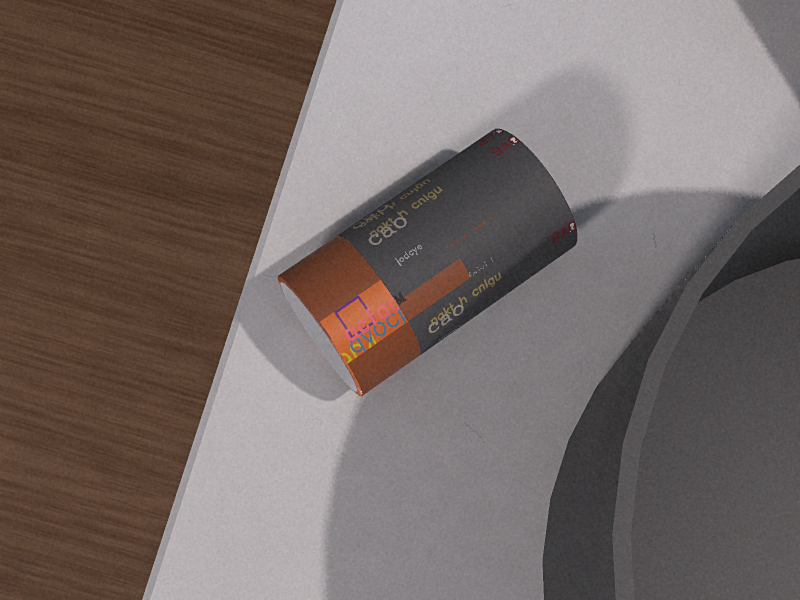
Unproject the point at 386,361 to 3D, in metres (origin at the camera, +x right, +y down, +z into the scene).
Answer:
(-0.003, 0.013, 0.292)

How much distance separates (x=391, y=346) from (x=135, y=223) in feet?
3.05

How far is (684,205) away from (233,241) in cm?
88.5

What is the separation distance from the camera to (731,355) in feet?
1.04

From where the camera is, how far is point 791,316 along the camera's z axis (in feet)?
1.05

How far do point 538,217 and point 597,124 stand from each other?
50 mm

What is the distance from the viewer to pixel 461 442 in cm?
31.4

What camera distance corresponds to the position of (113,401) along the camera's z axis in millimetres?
1149

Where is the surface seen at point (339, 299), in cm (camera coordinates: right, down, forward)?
(-1.3, 0.0, 28.6)

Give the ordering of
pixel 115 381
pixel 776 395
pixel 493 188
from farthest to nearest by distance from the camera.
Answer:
pixel 115 381, pixel 776 395, pixel 493 188

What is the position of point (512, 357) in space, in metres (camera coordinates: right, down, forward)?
(0.027, 0.014, 0.319)

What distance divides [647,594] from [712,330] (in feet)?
0.21

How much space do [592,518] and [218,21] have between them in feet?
3.47

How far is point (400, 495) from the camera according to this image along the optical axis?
12.21 inches

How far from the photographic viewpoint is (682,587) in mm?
304

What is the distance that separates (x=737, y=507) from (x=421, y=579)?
74 millimetres

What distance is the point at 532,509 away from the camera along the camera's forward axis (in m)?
0.31

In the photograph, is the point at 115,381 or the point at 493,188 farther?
the point at 115,381

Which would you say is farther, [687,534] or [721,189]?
[721,189]

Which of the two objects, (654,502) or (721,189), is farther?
(721,189)

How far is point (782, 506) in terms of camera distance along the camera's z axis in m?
0.31

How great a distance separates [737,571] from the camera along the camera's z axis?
305 millimetres

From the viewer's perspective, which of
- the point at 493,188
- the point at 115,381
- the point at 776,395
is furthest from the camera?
the point at 115,381
